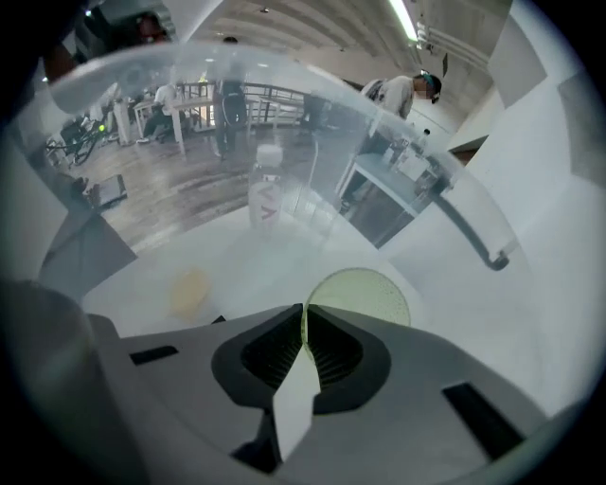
In this image, is the surface at column 343, row 364 over 5 inches away from the camera?
No.
From the viewpoint of this shot, is the surface at column 337, row 362 under 1.7 inches away?
No.
does the surface at column 260, row 330 sit further than 2 inches away from the lens
Yes.
